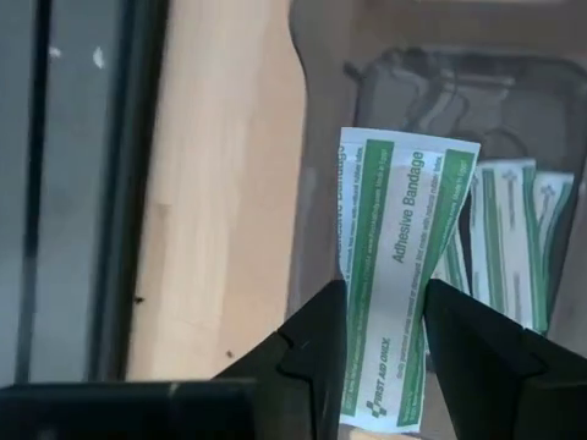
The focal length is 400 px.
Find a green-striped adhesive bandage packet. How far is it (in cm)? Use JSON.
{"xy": [506, 287], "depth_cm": 19.4}
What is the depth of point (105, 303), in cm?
25.5
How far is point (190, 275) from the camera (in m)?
0.253
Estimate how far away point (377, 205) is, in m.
0.100
